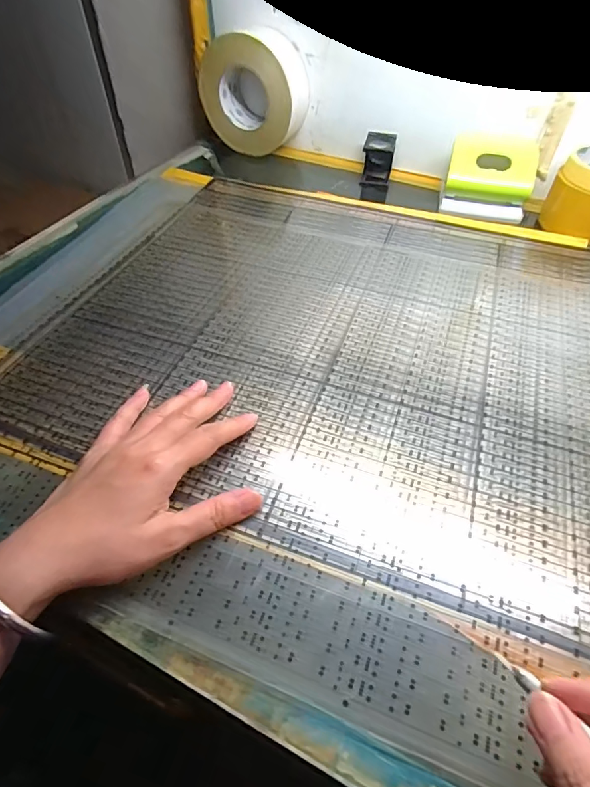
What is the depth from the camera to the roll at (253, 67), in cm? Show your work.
Edge pixels: (256, 28), (256, 157)
Physical size across the line of sight ≈ 18.0 cm
Size in pixels = 157 - 28 = 129 px
Focal length ≈ 440 px
Distance from the camera = focal length * physical size / size in pixels = 440 * 18.0 / 129 = 61.4 cm
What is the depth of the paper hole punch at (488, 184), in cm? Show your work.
Edge pixels: (447, 169), (534, 184)
Physical size across the line of sight ≈ 10.7 cm
Size in pixels = sqrt((534 - 447)^2 + (184 - 169)^2) = 88 px
Distance from the camera = focal length * physical size / size in pixels = 440 * 10.7 / 88 = 53.5 cm
